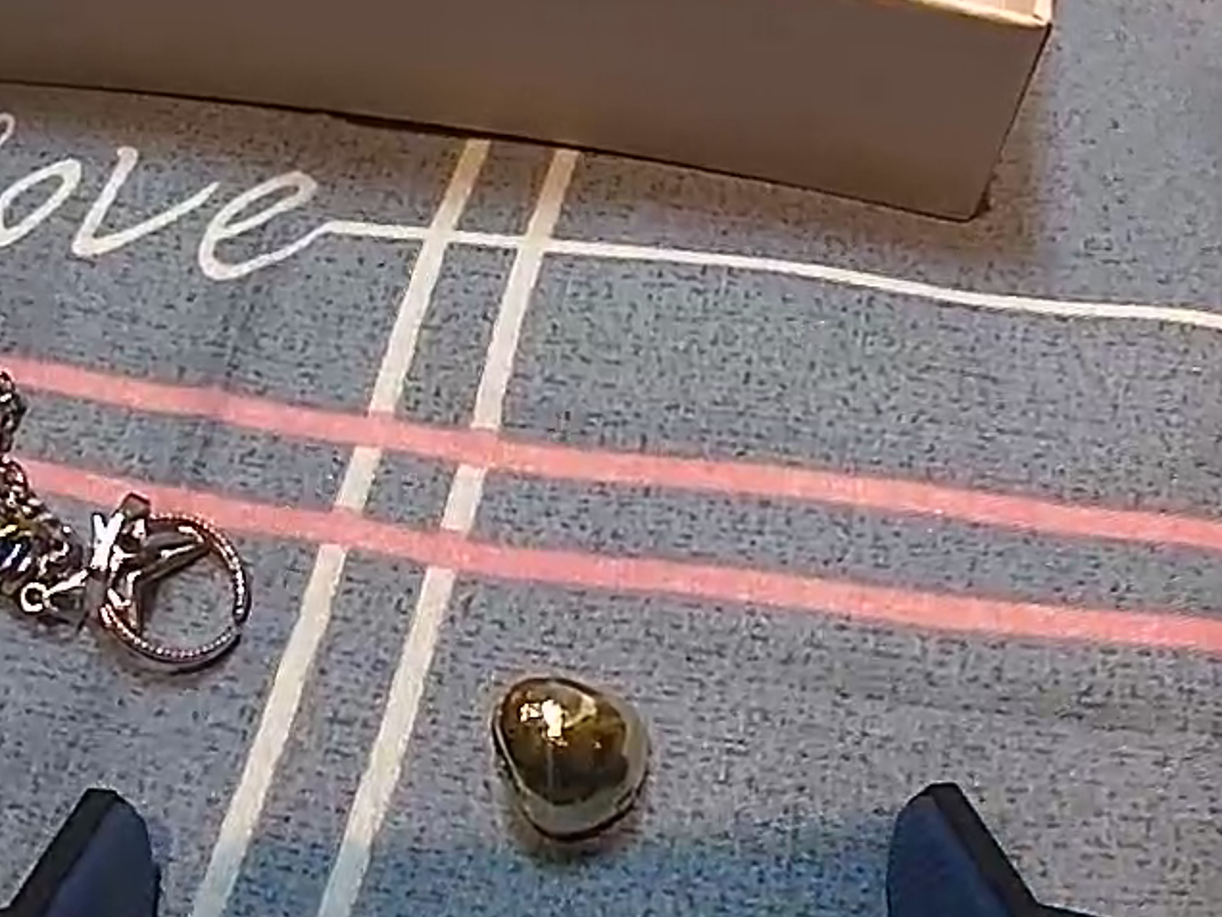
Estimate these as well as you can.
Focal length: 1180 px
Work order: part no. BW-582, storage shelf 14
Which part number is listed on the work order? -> BW-582
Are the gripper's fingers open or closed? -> Open, holding nothing
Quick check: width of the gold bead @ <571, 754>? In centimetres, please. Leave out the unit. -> 1.5
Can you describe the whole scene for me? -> A shiny, rounded brownish-gold object lies on a blue-grey patterned cloth with pink and white stripes and white cursive lettering. A metal ring attached to some chain-like pieces is at the left, and part of a brown box is at the top. Two dark blue gripper fingers reach in from the bottom corners.
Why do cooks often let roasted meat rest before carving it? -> Resting helps the meat hold on to its juices when it is cut.
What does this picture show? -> It shows a robot gripper's view of a glossy rounded object, a metal ring with chain-like parts and a brown box on a striped cloth.
